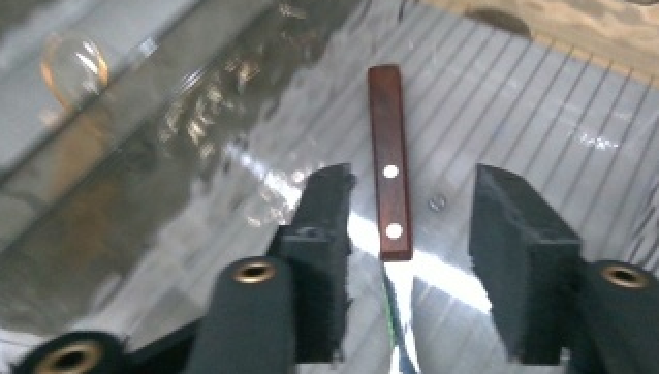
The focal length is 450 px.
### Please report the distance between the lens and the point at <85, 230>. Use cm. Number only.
14.2

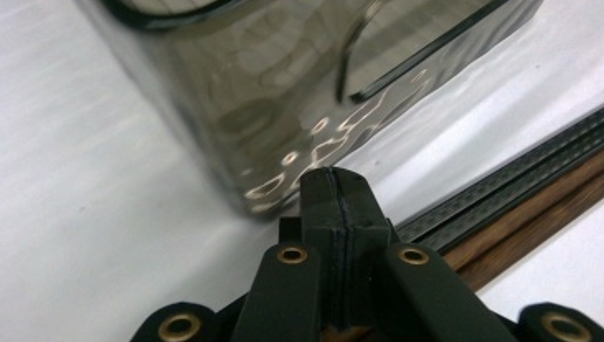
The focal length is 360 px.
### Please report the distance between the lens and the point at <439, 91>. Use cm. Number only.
13.8

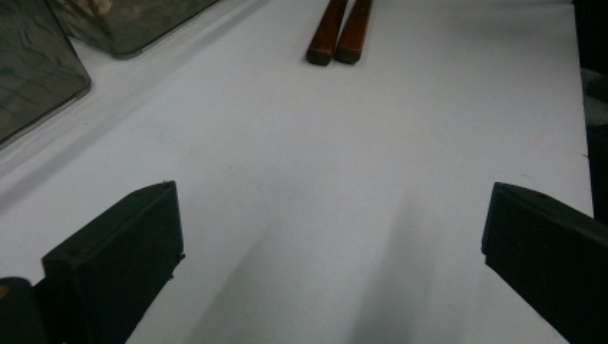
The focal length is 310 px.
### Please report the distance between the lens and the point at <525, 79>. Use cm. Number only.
22.0

